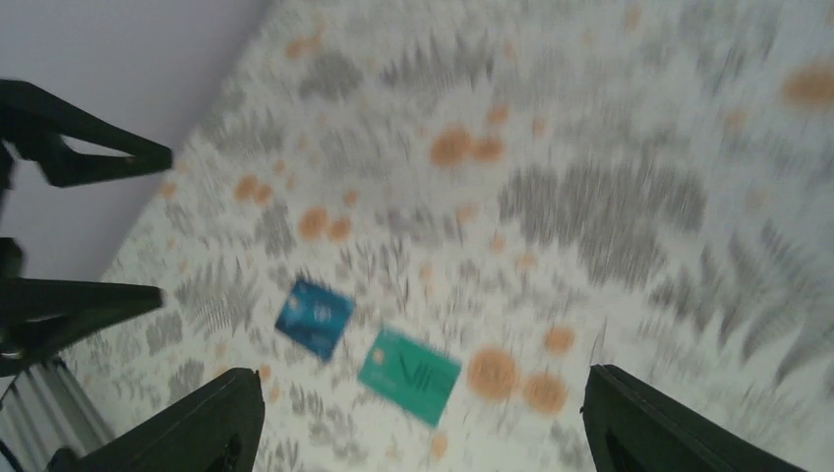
Camera's-eye view: which sideways move, left or right, would risk hitting the blue credit card near (317, 310)? -> left
In a sideways sweep starting at the far right edge of the camera view, does the gripper line up with the blue credit card near (317, 310) before or after its current spot? -> after
